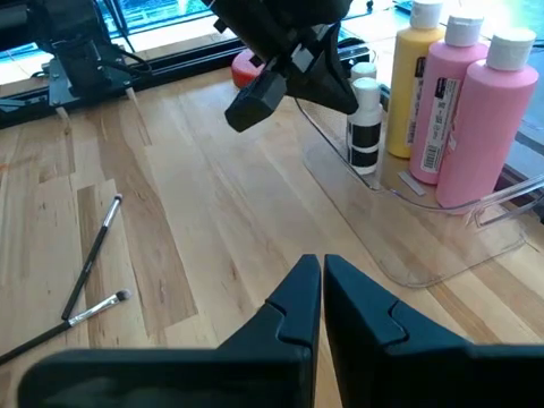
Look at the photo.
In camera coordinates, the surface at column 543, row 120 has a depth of 76in.
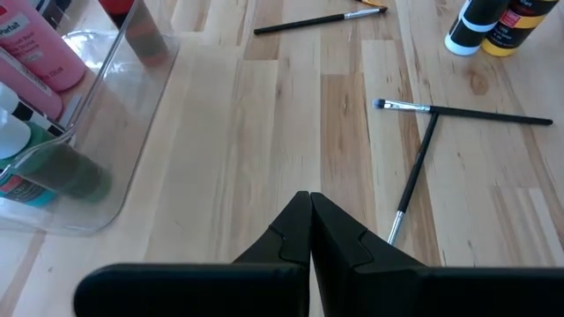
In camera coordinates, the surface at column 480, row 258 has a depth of 8in.
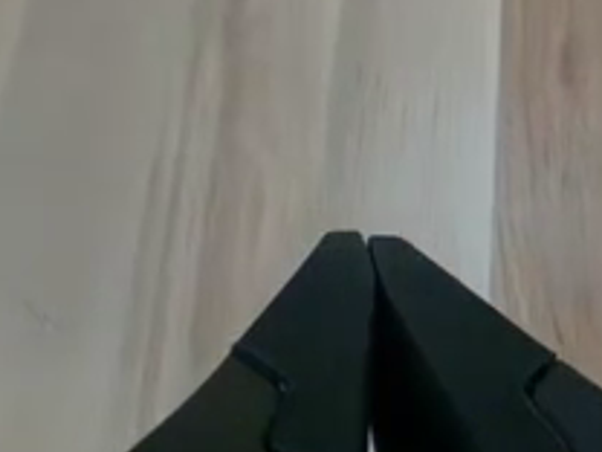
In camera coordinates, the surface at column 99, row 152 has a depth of 10in.
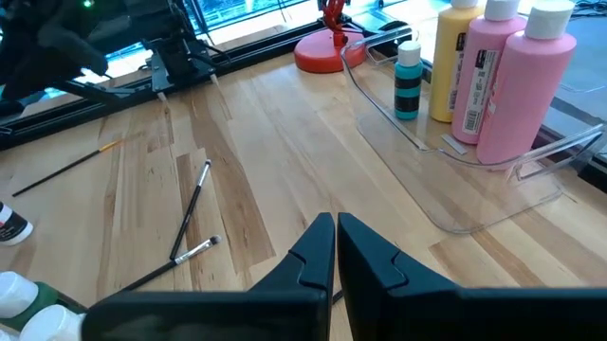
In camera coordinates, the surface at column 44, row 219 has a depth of 16in.
